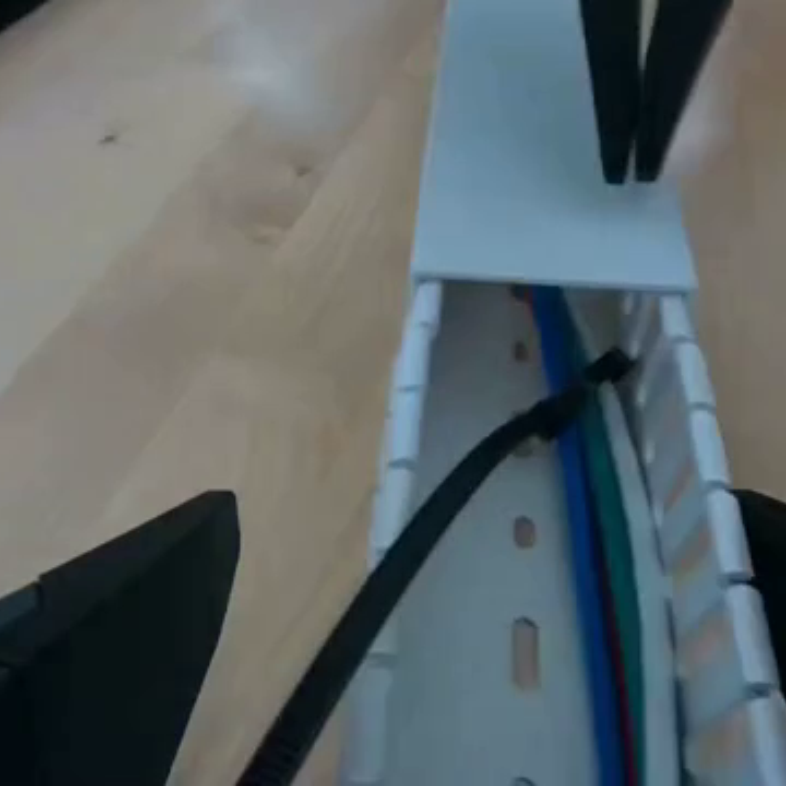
Measured left/right from the fingertips, the white cover near [557, 197] sits 1.5 cm to the right.
Viewed through the wrist-mounted camera, the white cover near [557, 197] is displaced vertically from the gripper's boresight by 4.6 cm up.
For the fingertips to be even with the white cover near [557, 197], the arm must advance 4.1 cm.
